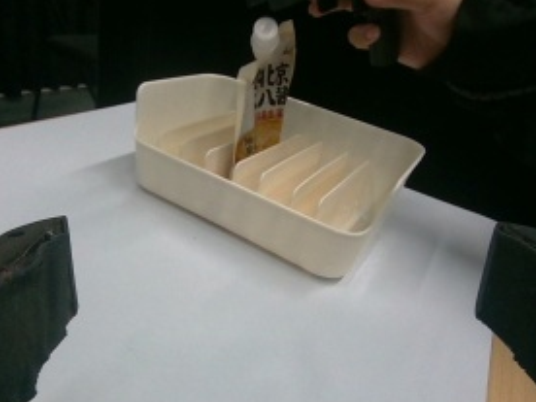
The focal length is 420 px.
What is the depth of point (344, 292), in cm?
32.2
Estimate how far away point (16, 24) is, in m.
2.092
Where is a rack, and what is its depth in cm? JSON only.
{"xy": [282, 222], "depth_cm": 31.6}
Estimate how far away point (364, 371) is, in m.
0.258
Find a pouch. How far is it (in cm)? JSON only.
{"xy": [267, 96], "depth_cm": 36.1}
